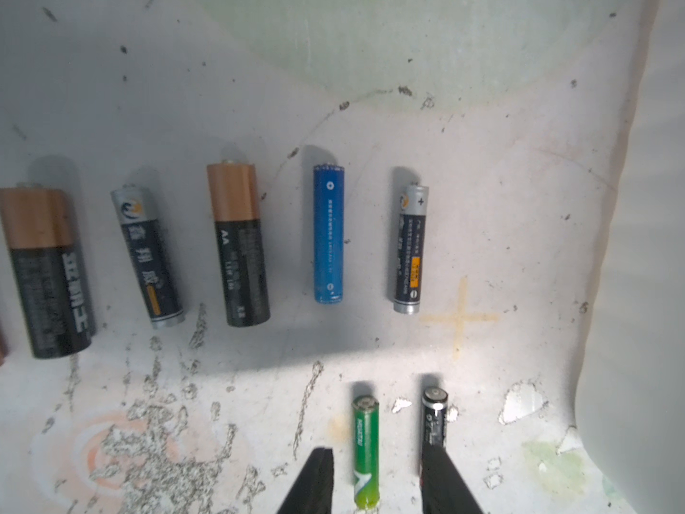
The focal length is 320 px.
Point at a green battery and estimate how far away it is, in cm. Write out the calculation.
Position in the image: (366, 450)
Edges: (365, 395), (366, 509)
Apparent size = √((366 - 365)² + (509 - 395)²) = 114 px
Actual size ≈ 4.4 cm
Distance = focal length × actual size / apparent size = 320 × 4.4 / 114 = 12.4 cm
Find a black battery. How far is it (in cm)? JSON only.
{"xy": [434, 416], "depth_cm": 12.5}
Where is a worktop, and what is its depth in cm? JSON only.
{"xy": [499, 210], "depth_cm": 12.2}
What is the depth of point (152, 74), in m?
0.098
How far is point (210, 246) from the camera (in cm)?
11.0
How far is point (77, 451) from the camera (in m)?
0.119
